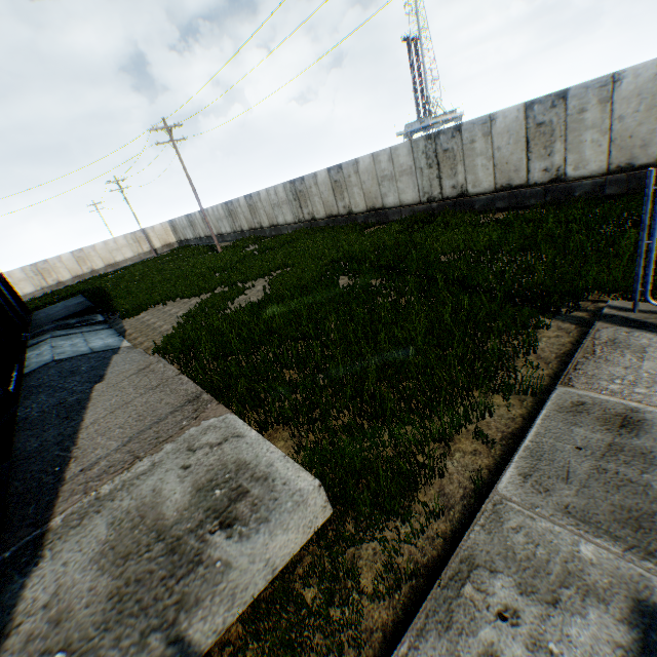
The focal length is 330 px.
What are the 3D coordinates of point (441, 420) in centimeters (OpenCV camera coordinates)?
(165, 134, 478)

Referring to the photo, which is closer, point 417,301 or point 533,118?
point 417,301

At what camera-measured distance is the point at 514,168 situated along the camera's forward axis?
42.7 feet

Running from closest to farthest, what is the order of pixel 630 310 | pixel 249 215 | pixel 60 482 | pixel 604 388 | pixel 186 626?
1. pixel 186 626
2. pixel 604 388
3. pixel 60 482
4. pixel 630 310
5. pixel 249 215

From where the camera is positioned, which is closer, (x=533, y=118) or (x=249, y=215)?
(x=533, y=118)

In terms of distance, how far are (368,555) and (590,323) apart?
17.7 feet

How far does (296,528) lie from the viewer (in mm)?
3443

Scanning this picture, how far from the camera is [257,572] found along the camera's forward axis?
3189 mm

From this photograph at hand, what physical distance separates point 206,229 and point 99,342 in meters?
27.3

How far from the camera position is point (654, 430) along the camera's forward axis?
3564 millimetres

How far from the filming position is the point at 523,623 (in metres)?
2.52

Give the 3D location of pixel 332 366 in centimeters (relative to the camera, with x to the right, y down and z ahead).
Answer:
(7, 77, 656)

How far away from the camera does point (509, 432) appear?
4270mm

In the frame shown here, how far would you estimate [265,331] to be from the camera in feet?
28.7

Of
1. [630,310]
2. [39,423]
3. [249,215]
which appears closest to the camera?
[630,310]

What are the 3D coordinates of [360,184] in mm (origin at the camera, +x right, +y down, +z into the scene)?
(1847, -8239, 18766)

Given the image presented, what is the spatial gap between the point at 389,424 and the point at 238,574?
2461mm

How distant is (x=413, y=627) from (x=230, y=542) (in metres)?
1.79

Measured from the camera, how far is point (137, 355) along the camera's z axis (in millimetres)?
10312

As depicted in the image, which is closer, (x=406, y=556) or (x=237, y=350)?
(x=406, y=556)

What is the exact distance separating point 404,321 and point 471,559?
447cm

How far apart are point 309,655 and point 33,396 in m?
9.33

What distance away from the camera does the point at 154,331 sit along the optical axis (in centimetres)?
1305
